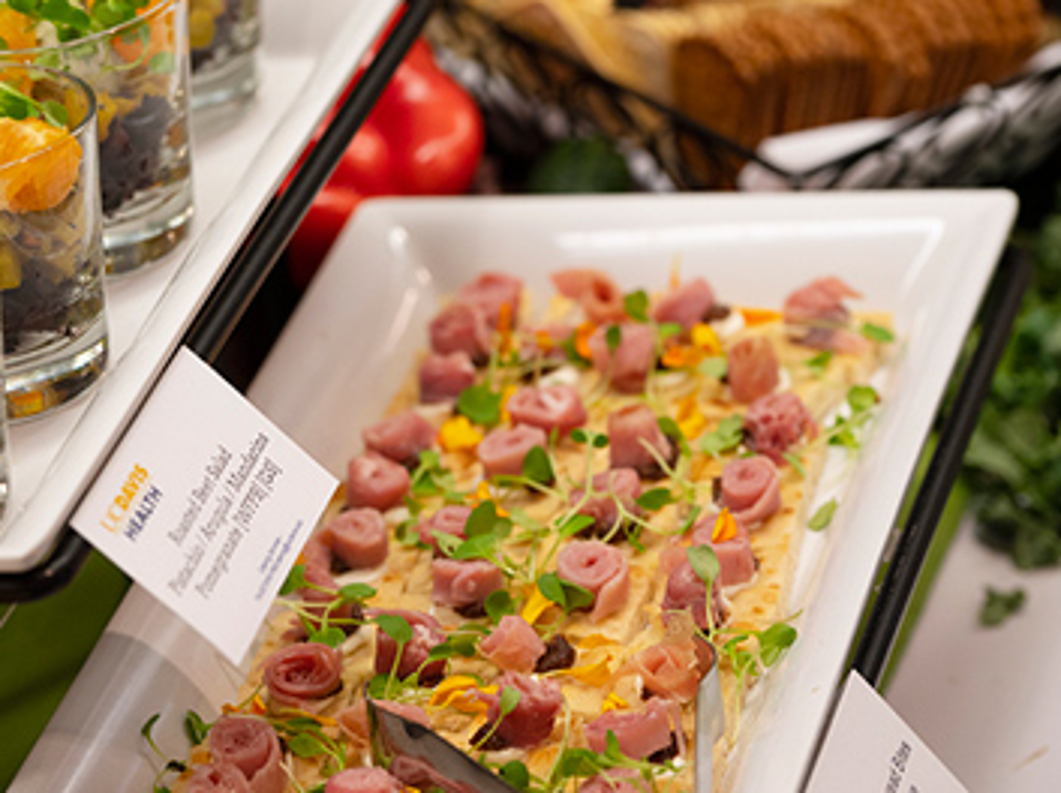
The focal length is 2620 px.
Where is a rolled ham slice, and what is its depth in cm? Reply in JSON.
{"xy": [635, 728], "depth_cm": 69.4}
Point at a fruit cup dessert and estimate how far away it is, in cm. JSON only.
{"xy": [1, 172], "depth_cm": 64.0}
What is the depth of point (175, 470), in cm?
67.1
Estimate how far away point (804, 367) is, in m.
0.877
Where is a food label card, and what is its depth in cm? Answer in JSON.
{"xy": [205, 503], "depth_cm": 67.5}
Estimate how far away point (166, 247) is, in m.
0.737
